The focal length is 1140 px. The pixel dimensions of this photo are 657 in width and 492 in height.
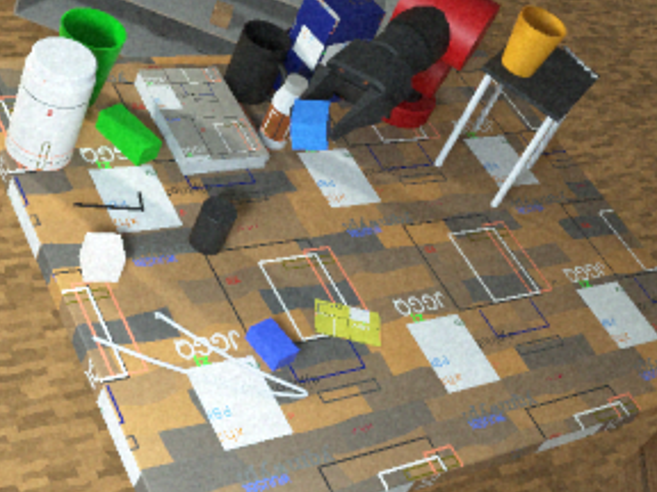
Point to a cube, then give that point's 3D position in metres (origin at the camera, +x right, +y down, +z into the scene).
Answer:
(101, 258), at (-0.252, 0.014, 1.278)

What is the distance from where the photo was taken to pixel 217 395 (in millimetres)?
1258

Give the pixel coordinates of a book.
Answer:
(199, 119)

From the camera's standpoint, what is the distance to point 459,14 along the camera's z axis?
125.8cm

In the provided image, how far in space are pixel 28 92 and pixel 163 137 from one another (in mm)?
240

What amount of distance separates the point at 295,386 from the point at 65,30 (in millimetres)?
526

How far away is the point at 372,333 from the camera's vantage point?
55.46 inches

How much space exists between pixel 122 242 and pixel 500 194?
0.608 meters

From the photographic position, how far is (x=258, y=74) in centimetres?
159.6

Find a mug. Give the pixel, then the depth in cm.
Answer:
(258, 64), 158.4 cm

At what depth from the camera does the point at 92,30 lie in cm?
148.3

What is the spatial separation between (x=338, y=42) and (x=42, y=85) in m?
0.465

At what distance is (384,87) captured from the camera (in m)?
1.189

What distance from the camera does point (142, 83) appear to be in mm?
1550

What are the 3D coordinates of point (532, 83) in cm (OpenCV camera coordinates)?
(28.5, -22.8, 158.4)

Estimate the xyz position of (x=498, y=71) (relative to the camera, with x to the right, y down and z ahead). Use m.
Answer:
(0.236, -0.242, 1.571)

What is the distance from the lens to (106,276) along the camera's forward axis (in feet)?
4.276
